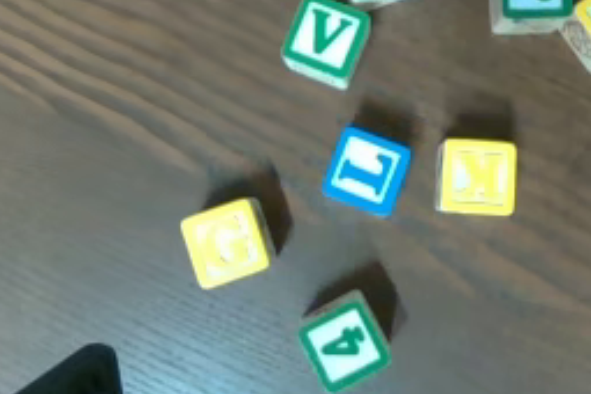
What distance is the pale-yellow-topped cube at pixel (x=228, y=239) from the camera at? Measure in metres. Approx. 0.310 m
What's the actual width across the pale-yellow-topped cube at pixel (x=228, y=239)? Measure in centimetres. Approx. 3.3 cm
